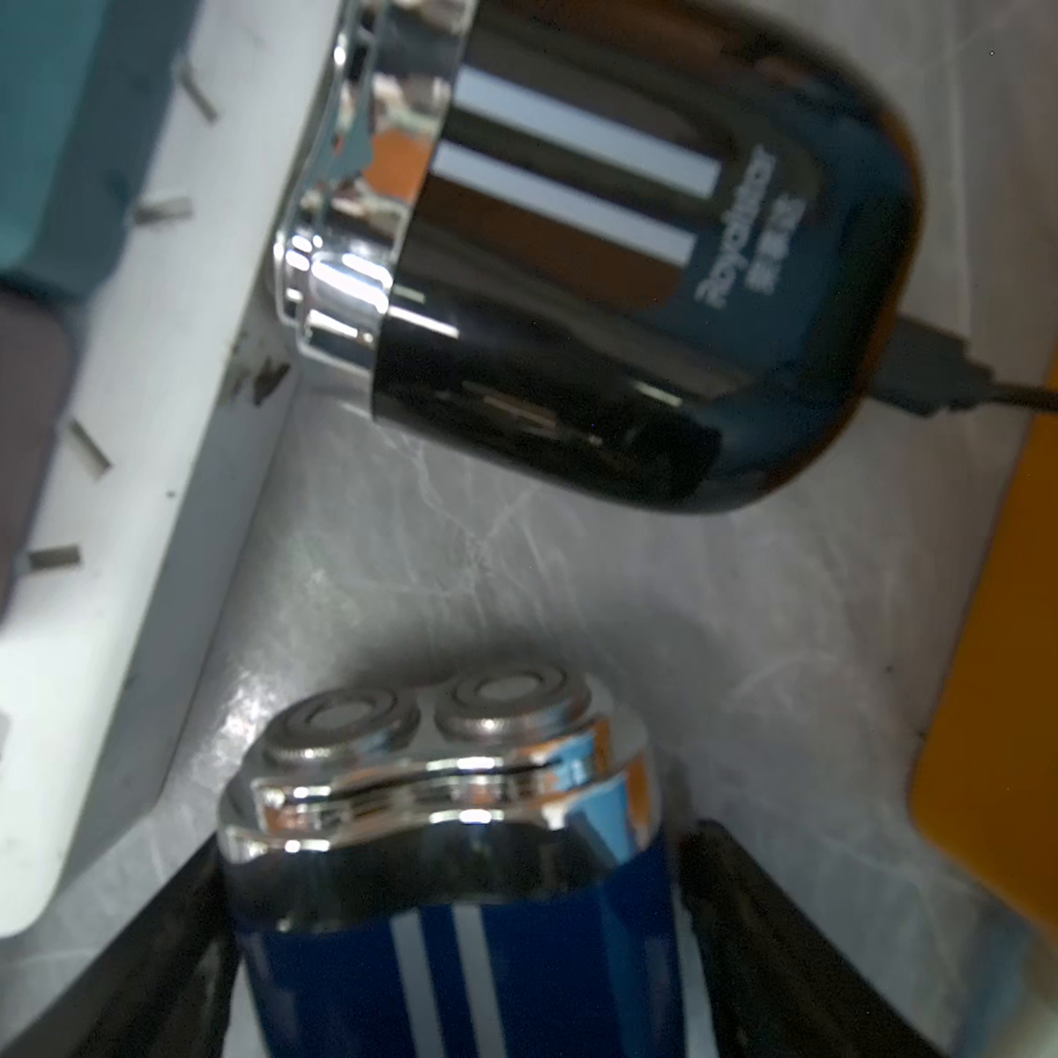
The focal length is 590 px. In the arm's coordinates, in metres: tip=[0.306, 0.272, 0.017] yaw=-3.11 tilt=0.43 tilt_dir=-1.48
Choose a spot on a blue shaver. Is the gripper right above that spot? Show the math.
Blue shaver: pixel (464, 962)
Spot straight below the gripper: (471, 855)
Offset right in the image: about 0.000 m
Offset up in the image: about 0.004 m
Image right, in the arm's axes = (cos(yaw), sin(yaw)) = (cos(-3.11), sin(-3.11)) = (-1.000, -0.032)
Image up, in the arm's axes = (-sin(yaw), cos(yaw)) = (0.032, -1.000)
Move = offset right * image right + offset up * image up = 0.000 * (-1.000, -0.032) + 0.004 * (0.032, -1.000) = (0.000, -0.004) m
New position = tip + move = (0.306, 0.272) + (0.000, -0.004) = (0.306, 0.268) m
Distance to move = sqrt(0.000^2 + (-0.004)^2) = 0.004 m
Lined up (within 0.02 m)? 0.004 < 0.02, so yes
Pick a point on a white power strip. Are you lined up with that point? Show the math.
White power strip: pixel (152, 439)
Spot straight below the gripper: (471, 855)
Offset right in the image: about -0.038 m
Offset up in the image: about 0.060 m
Image right, in the arm's axes = (cos(yaw), sin(yaw)) = (cos(-3.11), sin(-3.11)) = (-1.000, -0.032)
Image up, in the arm's axes = (-sin(yaw), cos(yaw)) = (0.032, -1.000)
Move = offset right * image right + offset up * image up = -0.038 * (-1.000, -0.032) + 0.060 * (0.032, -1.000) = (0.040, -0.059) m
New position = tip + move = (0.306, 0.272) + (0.040, -0.059) = (0.346, 0.213) m
Distance to move = sqrt(0.040^2 + (-0.059)^2) = 0.071 m
Lined up (within 0.02 m)? 0.071 >= 0.02, so no
